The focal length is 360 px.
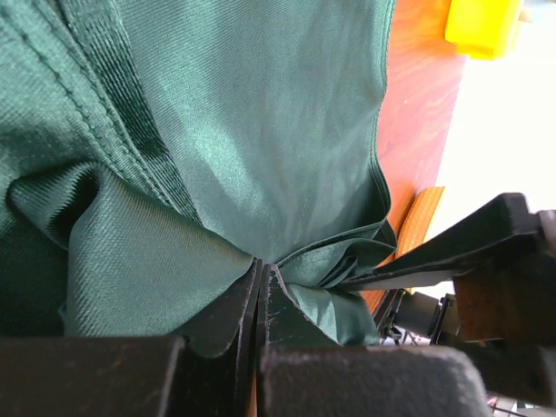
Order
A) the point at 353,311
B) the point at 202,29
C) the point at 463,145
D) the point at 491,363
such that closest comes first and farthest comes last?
the point at 202,29, the point at 491,363, the point at 353,311, the point at 463,145

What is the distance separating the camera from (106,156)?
2.99 inches

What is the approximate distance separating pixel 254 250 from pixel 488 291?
13.1 cm

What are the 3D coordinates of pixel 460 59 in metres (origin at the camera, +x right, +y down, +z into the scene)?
(0.266, -0.217, 0.511)

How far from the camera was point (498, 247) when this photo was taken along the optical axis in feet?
0.54

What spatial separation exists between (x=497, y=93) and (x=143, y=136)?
27.56 inches

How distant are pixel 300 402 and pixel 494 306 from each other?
0.19 metres

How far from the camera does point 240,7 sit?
4.24 inches

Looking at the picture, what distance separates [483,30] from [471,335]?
0.989 feet

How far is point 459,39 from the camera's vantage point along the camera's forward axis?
364 mm

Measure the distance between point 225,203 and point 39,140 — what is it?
0.07m

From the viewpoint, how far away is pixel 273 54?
0.418 feet

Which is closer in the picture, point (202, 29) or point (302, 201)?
point (202, 29)

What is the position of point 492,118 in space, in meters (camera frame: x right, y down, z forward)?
(0.389, -0.163, 0.633)

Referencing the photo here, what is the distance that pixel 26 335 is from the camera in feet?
0.25

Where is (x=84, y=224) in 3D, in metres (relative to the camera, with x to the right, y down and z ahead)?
(-0.041, 0.004, 0.076)

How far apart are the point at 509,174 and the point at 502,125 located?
0.309 ft

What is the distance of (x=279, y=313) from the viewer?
0.296 ft

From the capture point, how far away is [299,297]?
17.5 centimetres

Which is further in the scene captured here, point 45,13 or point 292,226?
point 292,226

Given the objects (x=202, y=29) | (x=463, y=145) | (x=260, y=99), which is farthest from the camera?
(x=463, y=145)

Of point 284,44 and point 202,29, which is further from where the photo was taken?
point 284,44

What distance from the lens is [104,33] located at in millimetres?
66
